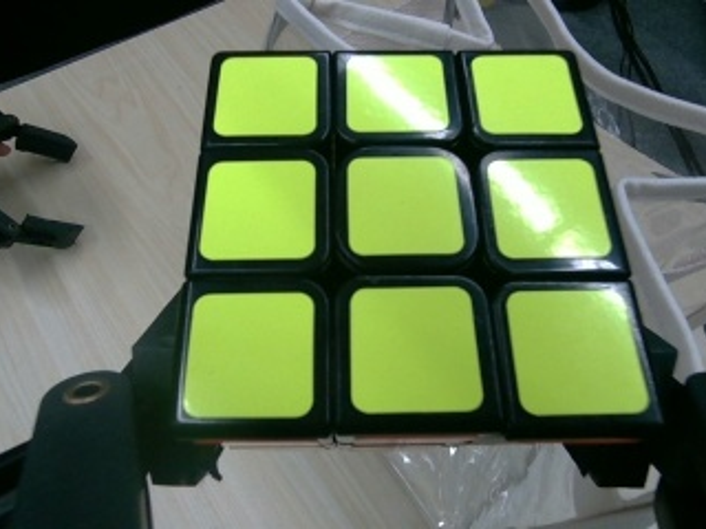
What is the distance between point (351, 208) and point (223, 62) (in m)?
0.038

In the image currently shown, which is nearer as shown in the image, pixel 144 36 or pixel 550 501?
pixel 550 501

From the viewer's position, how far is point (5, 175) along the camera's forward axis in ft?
1.282

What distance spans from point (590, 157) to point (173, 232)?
34.5cm

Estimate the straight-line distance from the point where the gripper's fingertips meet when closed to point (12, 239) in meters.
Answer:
0.316

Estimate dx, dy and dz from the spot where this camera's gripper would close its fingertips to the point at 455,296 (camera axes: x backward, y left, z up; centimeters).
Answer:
(4.3, -0.9, 0.2)

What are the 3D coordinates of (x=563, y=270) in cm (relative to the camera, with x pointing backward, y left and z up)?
(-7.2, -3.1, -0.1)

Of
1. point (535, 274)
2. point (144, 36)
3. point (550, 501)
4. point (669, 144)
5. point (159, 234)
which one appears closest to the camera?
point (535, 274)

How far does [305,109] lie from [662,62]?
5.717 feet

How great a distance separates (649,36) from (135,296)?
173.4 centimetres

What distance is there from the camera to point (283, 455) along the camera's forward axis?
0.994 feet

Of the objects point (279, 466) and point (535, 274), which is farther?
point (279, 466)

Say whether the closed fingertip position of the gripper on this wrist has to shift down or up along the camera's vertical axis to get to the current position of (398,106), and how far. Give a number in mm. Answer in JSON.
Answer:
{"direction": "up", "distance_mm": 34}

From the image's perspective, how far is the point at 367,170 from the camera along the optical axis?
7.8 cm

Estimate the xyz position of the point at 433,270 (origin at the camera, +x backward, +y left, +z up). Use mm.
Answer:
(-72, -12, -1)

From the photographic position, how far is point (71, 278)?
13.84 inches

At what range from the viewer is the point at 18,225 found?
0.318 metres

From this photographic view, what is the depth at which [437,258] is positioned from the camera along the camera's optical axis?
0.072m

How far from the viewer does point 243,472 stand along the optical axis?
0.975 ft

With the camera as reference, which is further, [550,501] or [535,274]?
[550,501]

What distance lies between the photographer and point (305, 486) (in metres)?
0.296

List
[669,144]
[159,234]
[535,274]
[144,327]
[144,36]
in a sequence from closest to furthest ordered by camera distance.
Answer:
[535,274], [144,327], [159,234], [144,36], [669,144]

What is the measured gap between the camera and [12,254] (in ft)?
1.171

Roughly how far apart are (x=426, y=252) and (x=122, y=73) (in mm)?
482

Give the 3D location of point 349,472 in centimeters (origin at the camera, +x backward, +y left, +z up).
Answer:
(-30.1, 0.2, -13.1)

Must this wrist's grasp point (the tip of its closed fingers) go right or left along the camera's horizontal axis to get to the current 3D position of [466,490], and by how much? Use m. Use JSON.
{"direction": "right", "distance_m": 0.065}

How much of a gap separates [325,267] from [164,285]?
1.027 feet
